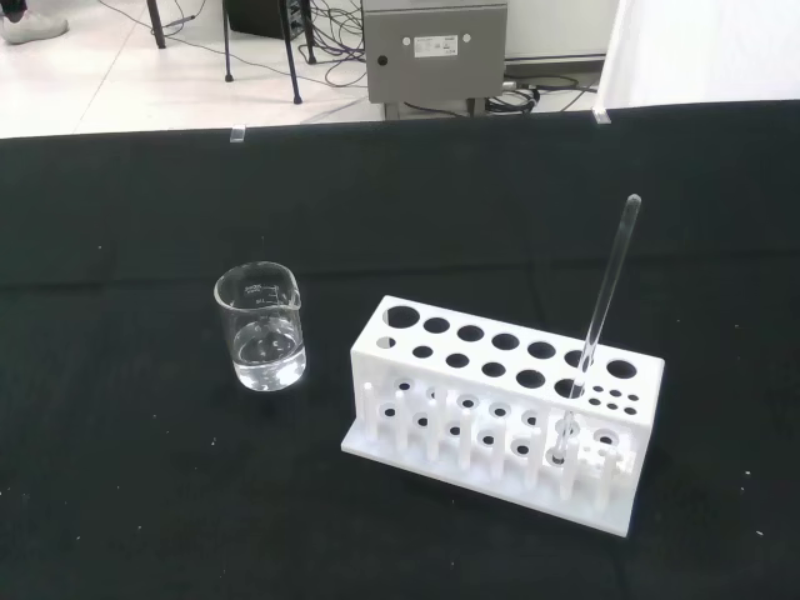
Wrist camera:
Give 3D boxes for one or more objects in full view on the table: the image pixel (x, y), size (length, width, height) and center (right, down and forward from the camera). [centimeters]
1. white test tube rack: [476, 404]; [22.9, 11.7, 9.0]; [7.7, 8.2, 60.2] cm
2. glass beaker: [259, 303]; [6.8, 6.5, 9.8]; [-11.9, 2.6, 67.0] cm

